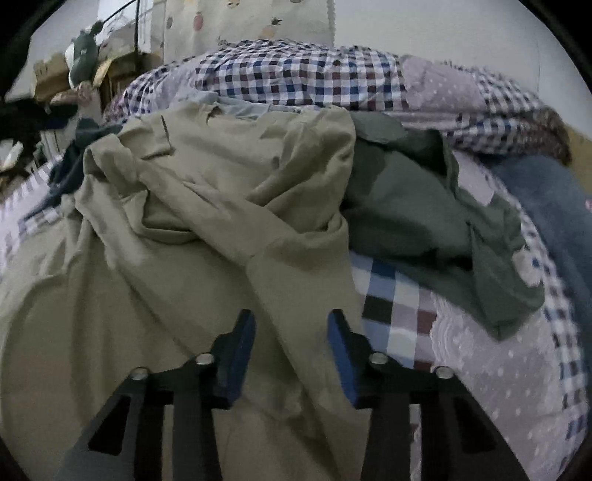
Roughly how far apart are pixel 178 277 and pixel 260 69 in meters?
0.657

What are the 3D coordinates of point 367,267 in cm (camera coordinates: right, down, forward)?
(6.9, 1.0, 20.2)

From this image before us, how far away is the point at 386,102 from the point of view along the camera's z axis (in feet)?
1.517

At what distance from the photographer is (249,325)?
0.105 meters

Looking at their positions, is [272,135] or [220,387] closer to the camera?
[220,387]

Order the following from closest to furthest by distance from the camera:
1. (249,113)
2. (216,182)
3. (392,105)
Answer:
(216,182) → (249,113) → (392,105)

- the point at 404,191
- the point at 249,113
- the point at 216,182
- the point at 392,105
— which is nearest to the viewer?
the point at 404,191

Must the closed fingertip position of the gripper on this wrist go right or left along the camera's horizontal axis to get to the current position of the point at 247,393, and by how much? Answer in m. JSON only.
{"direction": "left", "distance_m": 0.027}

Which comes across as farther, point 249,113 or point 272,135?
point 249,113

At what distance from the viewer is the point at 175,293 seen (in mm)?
152

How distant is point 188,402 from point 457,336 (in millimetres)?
199

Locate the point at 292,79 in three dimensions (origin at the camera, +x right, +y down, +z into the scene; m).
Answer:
(0.000, -0.495, 0.495)

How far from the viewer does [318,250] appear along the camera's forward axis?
6.73 inches

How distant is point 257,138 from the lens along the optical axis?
9.50 inches

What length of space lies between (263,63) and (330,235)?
2.102 ft

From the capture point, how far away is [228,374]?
68mm

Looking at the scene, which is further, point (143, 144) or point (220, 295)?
point (143, 144)

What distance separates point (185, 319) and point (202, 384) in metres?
0.089

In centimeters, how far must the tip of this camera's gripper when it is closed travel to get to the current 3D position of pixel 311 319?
1.7

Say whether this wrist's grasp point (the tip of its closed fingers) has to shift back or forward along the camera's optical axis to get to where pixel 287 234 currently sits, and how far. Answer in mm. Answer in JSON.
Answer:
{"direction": "forward", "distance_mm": 42}

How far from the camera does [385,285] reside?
0.187 meters

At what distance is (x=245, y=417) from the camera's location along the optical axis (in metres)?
0.102

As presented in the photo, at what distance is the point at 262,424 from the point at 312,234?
0.462 feet

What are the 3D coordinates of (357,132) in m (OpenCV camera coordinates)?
(0.071, -0.135, 0.215)

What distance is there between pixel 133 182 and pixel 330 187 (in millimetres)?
219

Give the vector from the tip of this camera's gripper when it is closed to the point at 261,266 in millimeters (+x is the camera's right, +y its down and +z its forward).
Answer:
(-22, -29, 24)

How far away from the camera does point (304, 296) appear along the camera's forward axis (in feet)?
0.493
